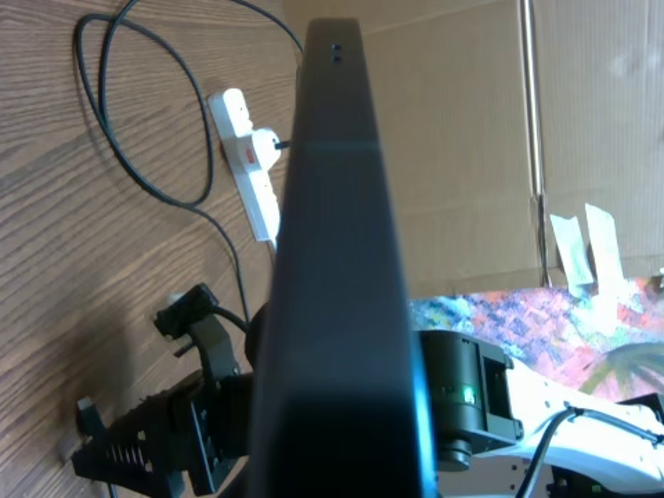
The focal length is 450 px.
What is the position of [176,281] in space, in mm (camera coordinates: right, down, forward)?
(-159, 33, 463)

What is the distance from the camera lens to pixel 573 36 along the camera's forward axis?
794mm

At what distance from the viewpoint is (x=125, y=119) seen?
0.42m

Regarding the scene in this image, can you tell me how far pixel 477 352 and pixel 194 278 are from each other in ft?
1.04

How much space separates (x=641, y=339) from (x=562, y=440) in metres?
0.89

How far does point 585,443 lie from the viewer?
0.32m

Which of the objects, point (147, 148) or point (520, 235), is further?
point (520, 235)

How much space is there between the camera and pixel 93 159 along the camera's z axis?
382mm

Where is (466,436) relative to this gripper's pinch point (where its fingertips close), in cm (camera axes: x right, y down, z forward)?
(8.1, 7.9, 17.3)

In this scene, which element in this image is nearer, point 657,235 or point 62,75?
point 62,75

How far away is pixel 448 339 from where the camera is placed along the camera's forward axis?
0.986 feet

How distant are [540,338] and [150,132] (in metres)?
0.97

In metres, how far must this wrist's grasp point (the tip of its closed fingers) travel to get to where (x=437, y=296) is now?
1.01

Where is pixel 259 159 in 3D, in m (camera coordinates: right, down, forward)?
(-0.092, -0.113, 0.574)

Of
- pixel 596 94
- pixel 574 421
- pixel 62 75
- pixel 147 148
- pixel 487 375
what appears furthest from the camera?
pixel 596 94

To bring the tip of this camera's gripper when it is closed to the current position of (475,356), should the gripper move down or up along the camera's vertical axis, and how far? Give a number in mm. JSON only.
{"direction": "down", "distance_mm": 38}

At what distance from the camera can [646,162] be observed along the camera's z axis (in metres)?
0.85

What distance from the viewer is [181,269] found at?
18.74 inches

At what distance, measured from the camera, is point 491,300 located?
41.48 inches

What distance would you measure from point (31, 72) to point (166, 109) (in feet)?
0.52

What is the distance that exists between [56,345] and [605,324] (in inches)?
42.63

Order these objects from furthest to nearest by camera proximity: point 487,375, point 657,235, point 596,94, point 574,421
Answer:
point 657,235 > point 596,94 > point 574,421 > point 487,375

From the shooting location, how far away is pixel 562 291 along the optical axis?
3.282 feet

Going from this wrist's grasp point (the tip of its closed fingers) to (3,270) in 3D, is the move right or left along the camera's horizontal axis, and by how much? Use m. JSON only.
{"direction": "left", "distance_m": 0.218}

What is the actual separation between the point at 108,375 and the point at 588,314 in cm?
100.8

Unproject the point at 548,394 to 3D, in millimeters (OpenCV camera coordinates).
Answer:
(159, 107, 324)
